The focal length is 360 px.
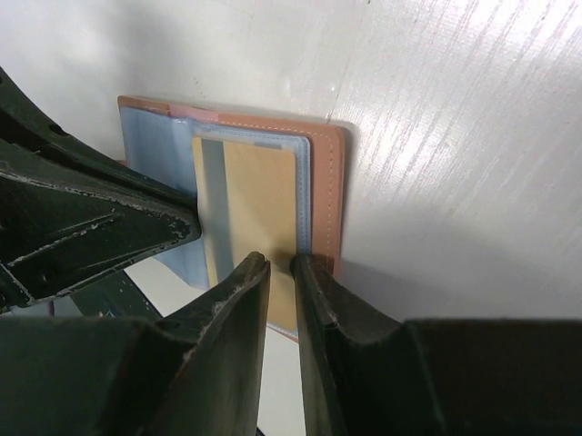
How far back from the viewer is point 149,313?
0.933 ft

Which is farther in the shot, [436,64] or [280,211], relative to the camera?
[280,211]

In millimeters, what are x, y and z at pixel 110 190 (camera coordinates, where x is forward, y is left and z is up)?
(153, 77, 11)

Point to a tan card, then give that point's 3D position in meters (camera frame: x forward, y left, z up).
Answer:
[259,200], at (0.151, 0.012, 0.006)

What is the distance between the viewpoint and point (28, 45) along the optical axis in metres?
0.30

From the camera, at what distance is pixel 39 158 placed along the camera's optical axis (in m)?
0.14

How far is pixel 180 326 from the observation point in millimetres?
71

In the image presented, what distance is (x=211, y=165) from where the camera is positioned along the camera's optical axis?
165mm

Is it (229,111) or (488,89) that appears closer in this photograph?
(488,89)

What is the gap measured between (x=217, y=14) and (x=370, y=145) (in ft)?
0.29

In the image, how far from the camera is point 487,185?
3.96 inches

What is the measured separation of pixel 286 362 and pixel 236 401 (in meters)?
0.12

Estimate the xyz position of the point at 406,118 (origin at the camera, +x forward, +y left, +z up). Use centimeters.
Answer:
(11.1, -3.6, 3.0)

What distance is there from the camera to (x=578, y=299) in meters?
0.09

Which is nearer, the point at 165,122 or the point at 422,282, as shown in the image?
the point at 422,282

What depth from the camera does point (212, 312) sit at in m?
0.08

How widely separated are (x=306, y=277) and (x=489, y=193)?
5.9cm

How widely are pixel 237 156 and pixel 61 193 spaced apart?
0.245 ft
